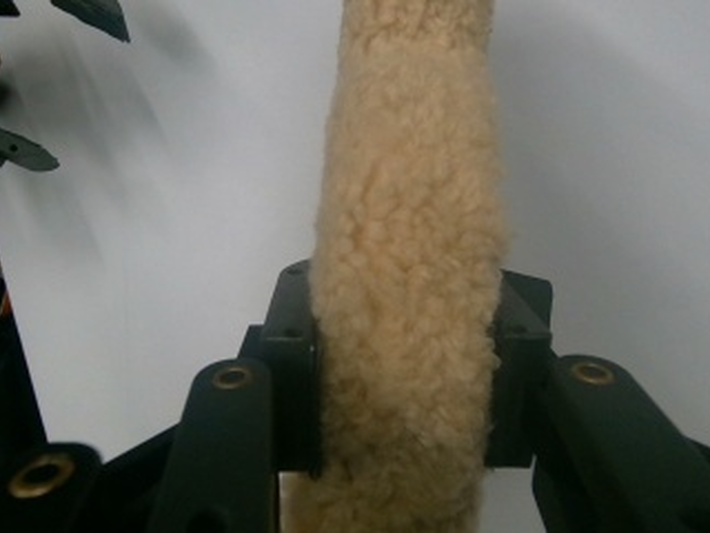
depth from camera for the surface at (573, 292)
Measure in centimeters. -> 18.2 cm
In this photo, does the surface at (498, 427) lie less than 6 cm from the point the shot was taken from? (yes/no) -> No
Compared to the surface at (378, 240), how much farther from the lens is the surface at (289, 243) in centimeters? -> 13.9 cm
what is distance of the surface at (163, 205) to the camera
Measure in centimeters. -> 24.2 cm
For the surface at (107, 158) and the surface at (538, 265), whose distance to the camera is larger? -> The surface at (107, 158)
